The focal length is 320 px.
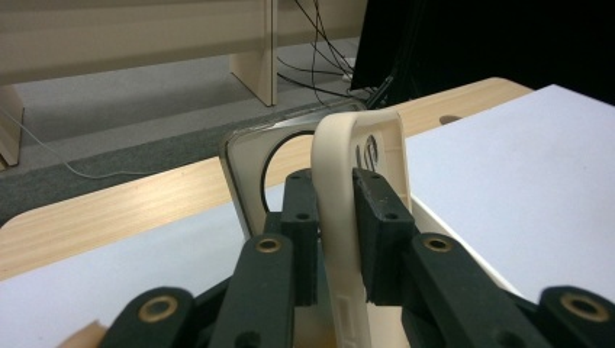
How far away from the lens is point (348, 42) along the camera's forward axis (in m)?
2.020

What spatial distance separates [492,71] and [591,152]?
2.952 ft

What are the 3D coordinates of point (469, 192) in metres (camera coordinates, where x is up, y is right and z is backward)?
(-0.019, 0.169, -0.326)

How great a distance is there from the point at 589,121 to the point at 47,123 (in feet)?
6.713

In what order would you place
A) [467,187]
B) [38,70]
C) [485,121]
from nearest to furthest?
[467,187] < [485,121] < [38,70]

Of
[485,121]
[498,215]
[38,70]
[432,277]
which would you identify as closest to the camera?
[432,277]

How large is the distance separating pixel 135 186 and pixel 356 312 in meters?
0.309

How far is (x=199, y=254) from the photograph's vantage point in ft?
0.819

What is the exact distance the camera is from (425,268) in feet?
0.213

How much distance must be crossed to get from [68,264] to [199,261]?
9.7 cm

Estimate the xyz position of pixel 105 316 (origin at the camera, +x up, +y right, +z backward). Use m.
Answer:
(-0.095, -0.135, -0.209)

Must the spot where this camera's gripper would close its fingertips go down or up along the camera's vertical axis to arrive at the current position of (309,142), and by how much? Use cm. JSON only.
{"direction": "up", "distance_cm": 4.9}

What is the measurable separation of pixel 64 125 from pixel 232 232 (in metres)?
1.750

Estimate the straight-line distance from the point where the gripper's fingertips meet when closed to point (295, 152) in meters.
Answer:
0.284

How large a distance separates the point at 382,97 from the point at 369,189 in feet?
5.039

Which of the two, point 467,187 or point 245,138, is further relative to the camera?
point 467,187

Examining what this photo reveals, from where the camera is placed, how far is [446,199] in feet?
1.037

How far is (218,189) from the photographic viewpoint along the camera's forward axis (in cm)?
33.7

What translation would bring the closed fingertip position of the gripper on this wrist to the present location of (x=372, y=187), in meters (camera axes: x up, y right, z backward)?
(0.003, 0.010, 0.020)

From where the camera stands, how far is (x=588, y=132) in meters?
0.436

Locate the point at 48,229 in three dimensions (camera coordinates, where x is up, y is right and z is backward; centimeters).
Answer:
(-5.1, -23.5, -28.3)

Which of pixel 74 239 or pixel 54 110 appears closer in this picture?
pixel 74 239

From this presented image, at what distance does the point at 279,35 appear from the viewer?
1.577m

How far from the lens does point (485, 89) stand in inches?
22.80

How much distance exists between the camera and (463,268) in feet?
0.210

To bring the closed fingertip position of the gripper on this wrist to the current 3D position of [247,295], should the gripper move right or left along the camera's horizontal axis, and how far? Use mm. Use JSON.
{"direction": "left", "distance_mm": 20}

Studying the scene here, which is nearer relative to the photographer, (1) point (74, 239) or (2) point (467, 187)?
(1) point (74, 239)
